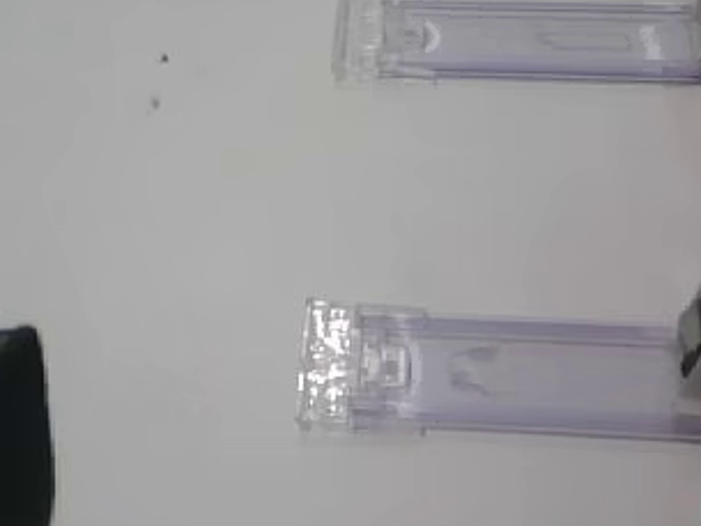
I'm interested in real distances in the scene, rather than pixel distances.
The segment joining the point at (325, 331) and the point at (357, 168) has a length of 0.059 m.
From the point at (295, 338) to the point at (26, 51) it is 0.153 m.
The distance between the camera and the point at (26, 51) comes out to 0.403 m.
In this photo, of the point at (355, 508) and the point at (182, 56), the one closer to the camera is the point at (355, 508).
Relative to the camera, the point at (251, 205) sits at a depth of 0.367 m.
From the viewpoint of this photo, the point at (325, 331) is 0.343 m away.
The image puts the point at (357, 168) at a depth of 0.371 m.
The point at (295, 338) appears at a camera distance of 0.343 m.
